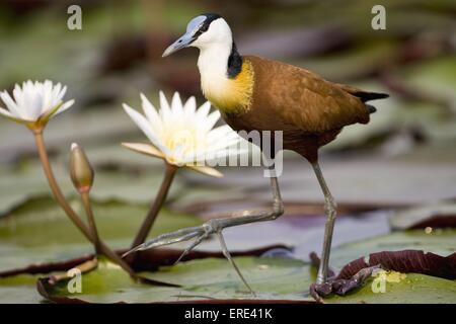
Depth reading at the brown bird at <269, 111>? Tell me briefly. Depth: 1.22 m.
